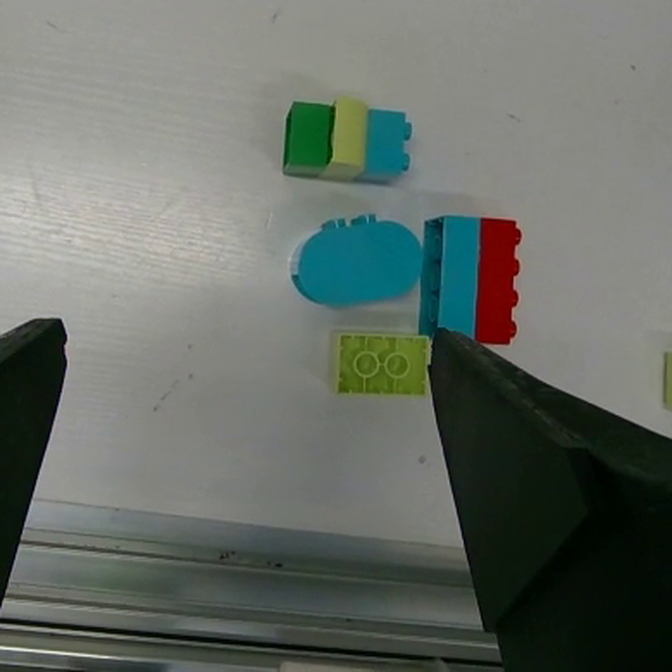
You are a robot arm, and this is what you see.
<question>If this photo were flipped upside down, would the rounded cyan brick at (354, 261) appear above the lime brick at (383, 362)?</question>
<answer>no</answer>
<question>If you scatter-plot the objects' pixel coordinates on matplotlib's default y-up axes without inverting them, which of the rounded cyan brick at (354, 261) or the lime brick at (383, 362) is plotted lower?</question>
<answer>the rounded cyan brick</answer>
